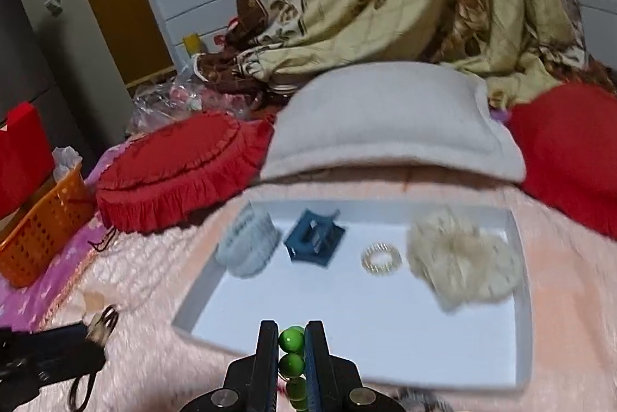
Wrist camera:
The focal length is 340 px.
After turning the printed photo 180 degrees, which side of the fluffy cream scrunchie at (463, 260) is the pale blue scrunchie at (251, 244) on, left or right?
right
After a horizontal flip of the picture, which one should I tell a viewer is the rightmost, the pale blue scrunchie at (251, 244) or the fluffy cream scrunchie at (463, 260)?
the pale blue scrunchie
